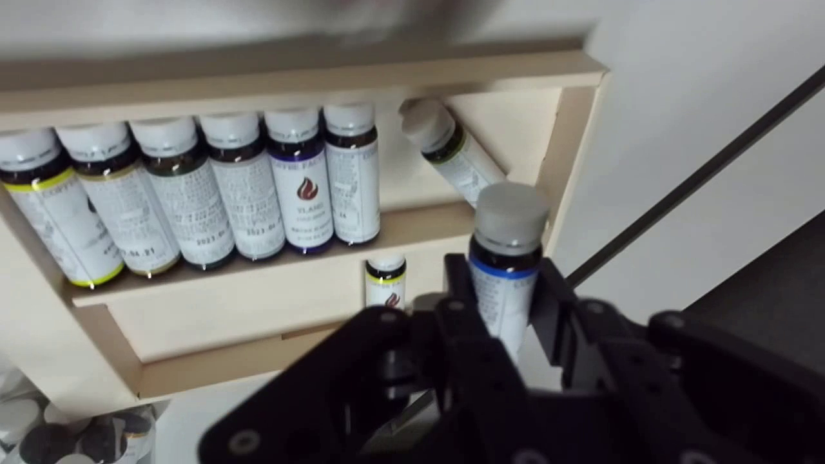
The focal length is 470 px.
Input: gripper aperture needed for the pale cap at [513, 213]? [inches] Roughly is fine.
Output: around 1 inch
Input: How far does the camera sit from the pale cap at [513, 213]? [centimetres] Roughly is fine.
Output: around 15 centimetres
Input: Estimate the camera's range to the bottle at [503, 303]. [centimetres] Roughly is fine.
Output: around 16 centimetres
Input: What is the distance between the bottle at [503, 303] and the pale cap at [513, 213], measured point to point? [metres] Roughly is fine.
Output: around 0.03 metres
